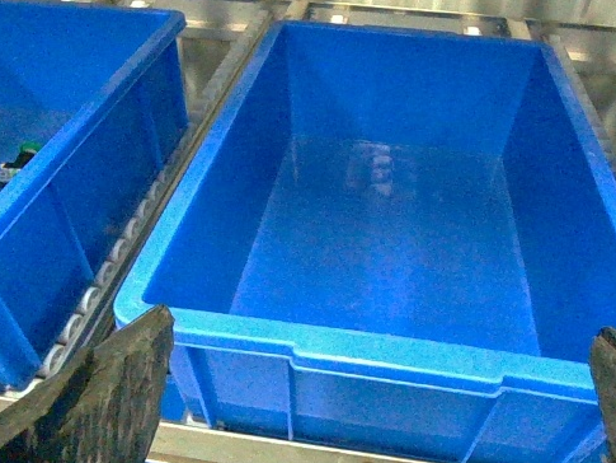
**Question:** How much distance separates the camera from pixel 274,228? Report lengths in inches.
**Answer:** approx. 25 inches

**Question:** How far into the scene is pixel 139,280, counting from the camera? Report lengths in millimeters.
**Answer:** approx. 348 millimeters

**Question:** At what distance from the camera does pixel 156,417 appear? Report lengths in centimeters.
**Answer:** approx. 9 centimeters

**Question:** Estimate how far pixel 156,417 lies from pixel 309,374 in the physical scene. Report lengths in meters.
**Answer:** approx. 0.24 meters

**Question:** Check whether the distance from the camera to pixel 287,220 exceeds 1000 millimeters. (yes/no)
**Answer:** no

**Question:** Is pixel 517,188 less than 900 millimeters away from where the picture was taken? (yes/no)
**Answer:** yes

